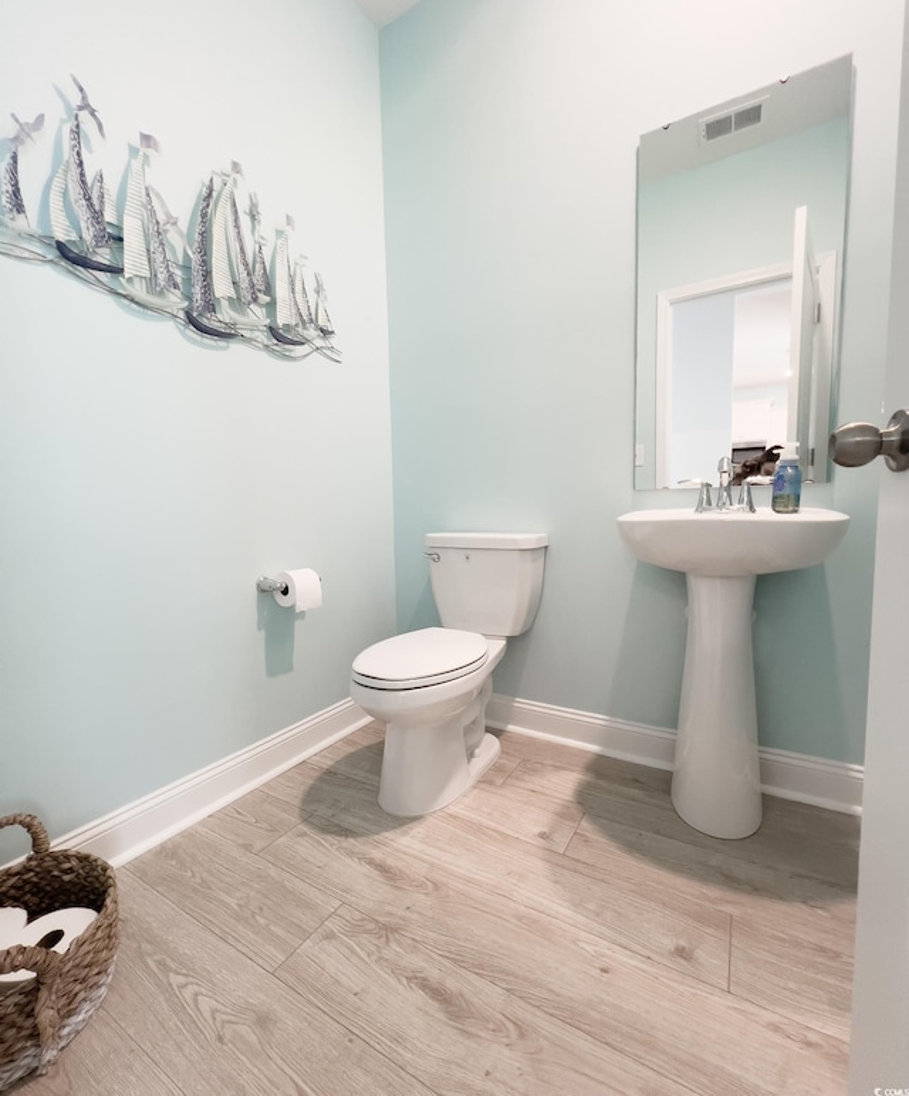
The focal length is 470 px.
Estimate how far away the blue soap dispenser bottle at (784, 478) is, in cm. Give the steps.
Endpoints: (788, 442), (785, 515)
True size ≈ 17.9 cm
Size in the image = sqrt((788 - 785)^2 + (515 - 442)^2) = 73 px
Distance from the camera = focal length * true size / size in the image = 470 * 17.9 / 73 = 115.2 cm
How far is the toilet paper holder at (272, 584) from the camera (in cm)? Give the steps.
Endpoints: (256, 584), (288, 586)
True size ≈ 9.7 cm
Size in the image = sqrt((288 - 256)^2 + (586 - 584)^2) = 32 px
Distance from the camera = focal length * true size / size in the image = 470 * 9.7 / 32 = 142.5 cm
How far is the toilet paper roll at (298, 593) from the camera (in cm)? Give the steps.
Endpoints: (274, 596), (322, 596)
True size ≈ 14.5 cm
Size in the image = 322 - 274 = 48 px
Distance from the camera = focal length * true size / size in the image = 470 * 14.5 / 48 = 142.0 cm
